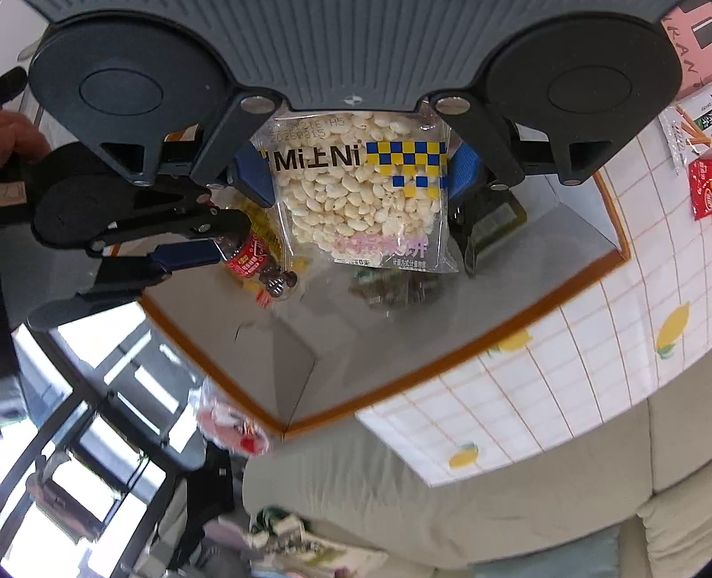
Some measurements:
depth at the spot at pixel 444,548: 0.564 m
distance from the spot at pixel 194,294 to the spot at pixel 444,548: 0.767 m
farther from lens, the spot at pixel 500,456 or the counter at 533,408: the spot at pixel 500,456
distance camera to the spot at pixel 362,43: 0.044 m
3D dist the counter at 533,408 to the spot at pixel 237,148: 0.412 m
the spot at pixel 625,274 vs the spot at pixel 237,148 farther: the spot at pixel 625,274
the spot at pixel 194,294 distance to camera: 0.276 m
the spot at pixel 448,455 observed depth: 0.413 m
